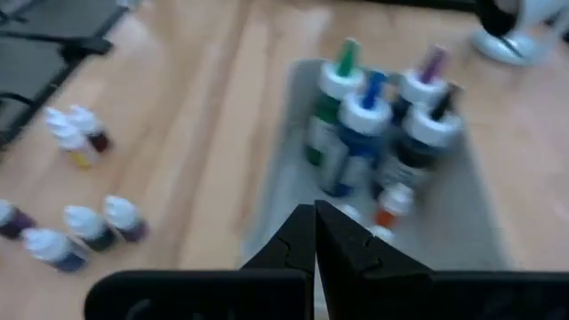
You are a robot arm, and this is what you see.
The loose bottles @ (84, 221) is at a depth of 7.4 inches.
From the camera's viewpoint, the farther of the point at (160, 189) and the point at (409, 120) is the point at (160, 189).
In this image, the depth of the point at (242, 144) is roughly 11.5 inches.
